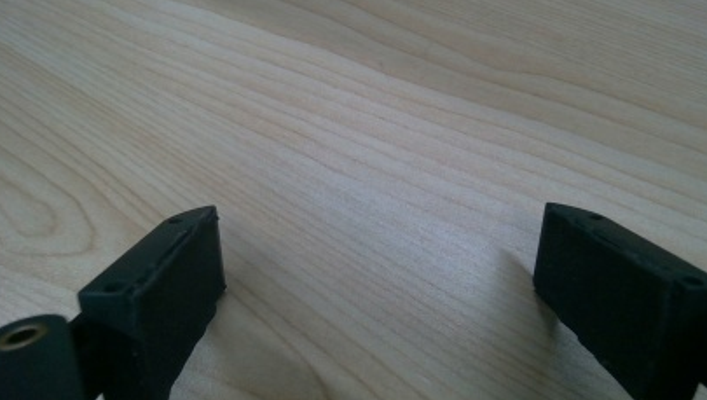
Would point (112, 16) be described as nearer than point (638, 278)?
No

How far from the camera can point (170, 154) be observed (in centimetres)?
12.0

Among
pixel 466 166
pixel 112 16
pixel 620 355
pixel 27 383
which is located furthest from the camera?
pixel 112 16

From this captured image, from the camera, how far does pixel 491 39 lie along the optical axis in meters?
0.15

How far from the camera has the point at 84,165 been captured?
0.12 m

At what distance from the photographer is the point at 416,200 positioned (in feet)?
0.38

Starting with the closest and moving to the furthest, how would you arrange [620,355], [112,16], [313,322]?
[620,355] → [313,322] → [112,16]

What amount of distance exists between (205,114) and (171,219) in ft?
0.20

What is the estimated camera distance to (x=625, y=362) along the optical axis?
6.6 cm

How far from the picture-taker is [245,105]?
0.426 ft

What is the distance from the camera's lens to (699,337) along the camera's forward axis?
0.189 feet

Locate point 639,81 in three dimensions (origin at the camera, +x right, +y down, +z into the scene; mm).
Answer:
(104, -43, 139)

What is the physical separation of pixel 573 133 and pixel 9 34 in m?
0.21

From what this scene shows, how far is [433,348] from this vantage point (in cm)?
9.5

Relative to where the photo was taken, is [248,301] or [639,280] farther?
[248,301]

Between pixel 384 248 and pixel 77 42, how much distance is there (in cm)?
14.2

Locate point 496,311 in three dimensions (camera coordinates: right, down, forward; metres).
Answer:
(0.037, 0.029, 0.100)

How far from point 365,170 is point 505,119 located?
0.05 m

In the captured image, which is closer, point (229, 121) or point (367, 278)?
point (367, 278)

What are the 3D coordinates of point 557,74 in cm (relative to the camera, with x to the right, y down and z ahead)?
(7.5, -4.6, 13.9)

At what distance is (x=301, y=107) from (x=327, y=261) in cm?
5.6

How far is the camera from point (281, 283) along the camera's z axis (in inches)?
4.01

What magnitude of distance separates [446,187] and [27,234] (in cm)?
12.3
